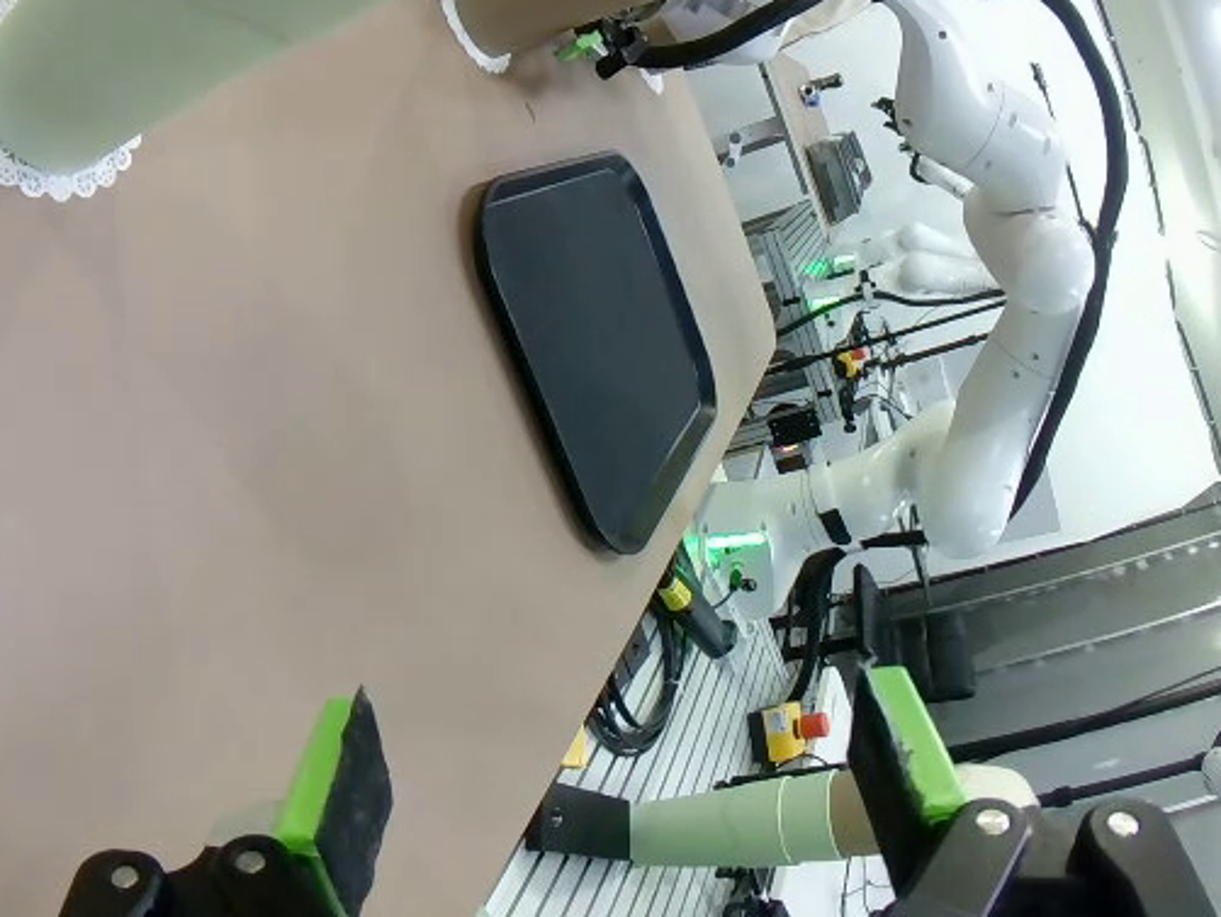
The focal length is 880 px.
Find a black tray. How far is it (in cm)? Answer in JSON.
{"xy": [575, 263], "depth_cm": 70.0}
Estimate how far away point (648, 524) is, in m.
0.655
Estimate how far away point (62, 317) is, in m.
0.250
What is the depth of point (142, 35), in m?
0.202
